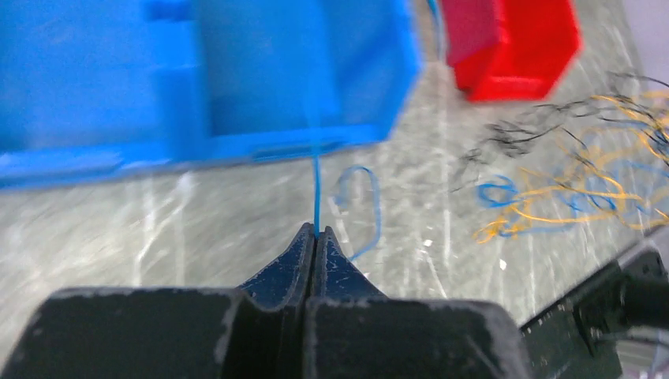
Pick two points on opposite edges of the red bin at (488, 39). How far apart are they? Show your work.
True span ≈ 13.4 cm
Edge pixels: (449, 50), (577, 50)
Apparent span = 577 - 449 = 128 px
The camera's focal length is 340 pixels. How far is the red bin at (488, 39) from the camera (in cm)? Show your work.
Depth = focal length * true span / apparent span = 340 * 13.4 / 128 = 35.6 cm
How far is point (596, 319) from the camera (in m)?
0.42
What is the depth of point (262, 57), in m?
0.30
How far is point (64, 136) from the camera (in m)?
0.24
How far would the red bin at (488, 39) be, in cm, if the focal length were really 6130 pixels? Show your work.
Depth = focal length * true span / apparent span = 6130 * 13.4 / 128 = 641.7 cm
